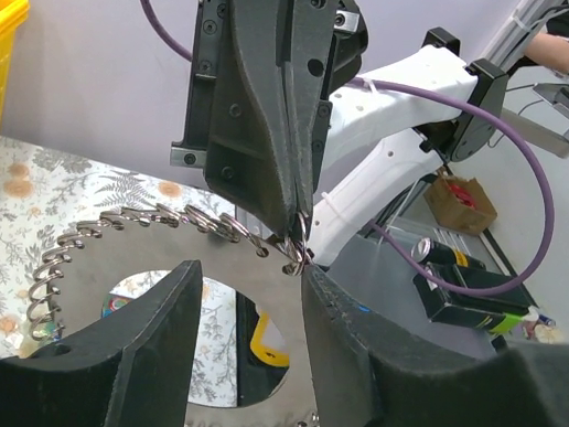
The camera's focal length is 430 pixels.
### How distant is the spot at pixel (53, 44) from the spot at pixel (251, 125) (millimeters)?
It comes to 598 mm.

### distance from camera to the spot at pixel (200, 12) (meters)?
Depth: 0.201 m.

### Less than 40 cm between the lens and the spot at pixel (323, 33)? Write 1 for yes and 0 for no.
1

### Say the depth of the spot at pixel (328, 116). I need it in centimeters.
It's 22.7 cm away.

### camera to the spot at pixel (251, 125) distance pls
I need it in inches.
Close to 7.4 in.

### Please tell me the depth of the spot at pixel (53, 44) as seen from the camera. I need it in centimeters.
That's 63.2 cm.

